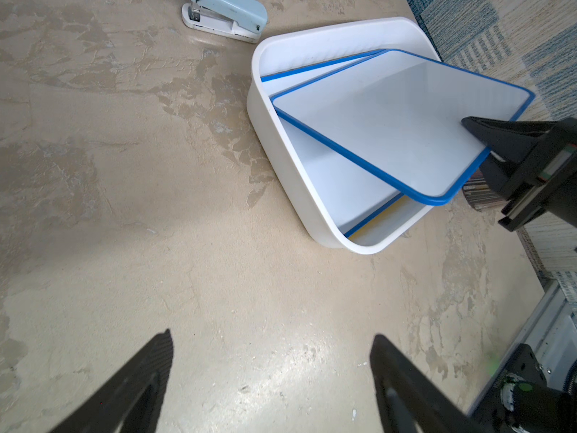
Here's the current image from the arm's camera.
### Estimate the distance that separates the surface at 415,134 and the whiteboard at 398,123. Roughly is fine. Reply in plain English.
As the crow flies, the surface at 415,134 to the whiteboard at 398,123 is 2 centimeters.

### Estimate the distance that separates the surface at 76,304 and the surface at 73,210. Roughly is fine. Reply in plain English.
As the crow flies, the surface at 76,304 to the surface at 73,210 is 8 centimeters.

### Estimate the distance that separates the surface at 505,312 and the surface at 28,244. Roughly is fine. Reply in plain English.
As the crow flies, the surface at 505,312 to the surface at 28,244 is 68 centimeters.

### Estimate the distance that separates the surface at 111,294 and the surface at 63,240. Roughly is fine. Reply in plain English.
As the crow flies, the surface at 111,294 to the surface at 63,240 is 6 centimeters.

